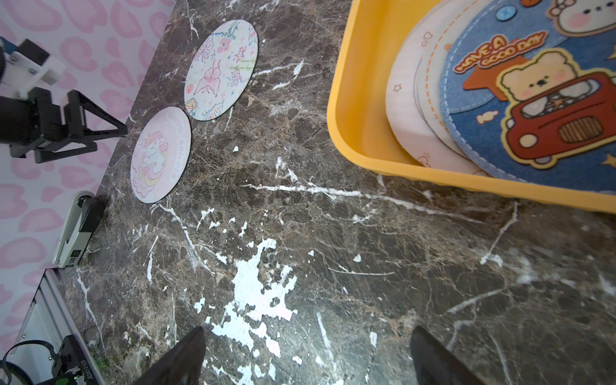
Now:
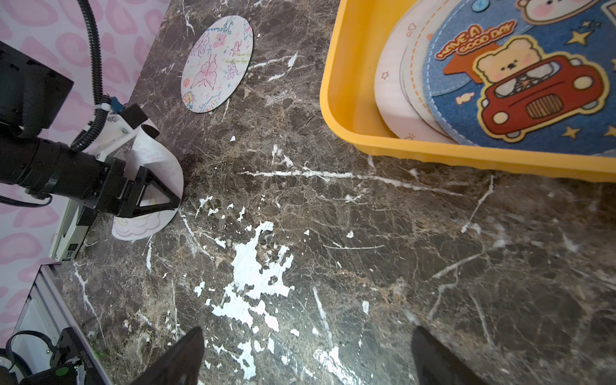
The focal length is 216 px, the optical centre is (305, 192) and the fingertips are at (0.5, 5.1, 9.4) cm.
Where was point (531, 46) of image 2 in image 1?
[565, 61]
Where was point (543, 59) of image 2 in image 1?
[579, 76]
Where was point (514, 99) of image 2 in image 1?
[544, 120]
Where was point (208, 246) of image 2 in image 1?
[209, 260]
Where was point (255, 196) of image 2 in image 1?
[258, 210]
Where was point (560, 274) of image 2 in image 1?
[596, 319]
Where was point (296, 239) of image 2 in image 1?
[300, 260]
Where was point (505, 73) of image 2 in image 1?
[534, 91]
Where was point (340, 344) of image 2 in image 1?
[346, 376]
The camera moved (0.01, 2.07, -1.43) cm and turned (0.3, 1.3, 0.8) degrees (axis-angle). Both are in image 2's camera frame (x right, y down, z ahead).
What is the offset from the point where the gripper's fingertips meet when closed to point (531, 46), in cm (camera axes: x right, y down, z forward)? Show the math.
In image 1: (565, 61)
Lens distortion: small
Without the rotation = (565, 61) rotated by (-0.3, -1.3, -0.8) degrees = (551, 62)
Parallax in x = 551 - 531 = 20 px
Pixels from centre = 551 - 305 = 246 px
Depth = (focal length * move right - pixels from centre * move ahead) / parallax = (216 * 0.01 - 246 * (-1.43)) / 20 = (2.16 - (-351.78)) / 20 = 353.94 / 20 = 17.7 cm
Right of the camera ~ 18.7 cm
Down from the camera ~ -11.2 cm
Offset = (right, down, depth) - fingertips = (18.7, -11.2, 17.7) - (0.5, 5.1, 9.4) = (18.2, -16.3, 8.3) cm
Between the fingers? no
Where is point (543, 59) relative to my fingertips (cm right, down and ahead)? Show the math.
In image 1: (579, 76)
Lens distortion: small
Without the rotation = (579, 76) rotated by (-0.3, -1.3, -0.8) degrees = (564, 77)
Parallax in x = 564 - 543 = 21 px
Pixels from centre = 564 - 305 = 259 px
Depth = (focal length * move right - pixels from centre * move ahead) / parallax = (216 * 0.01 - 259 * (-1.43)) / 21 = (2.16 - (-370.37)) / 21 = 372.53 / 21 = 17.7 cm
Right of the camera ~ 19.6 cm
Down from the camera ~ -10.2 cm
Offset = (right, down, depth) - fingertips = (19.6, -10.2, 17.7) - (0.5, 5.1, 9.4) = (19.1, -15.3, 8.3) cm
Between the fingers? no
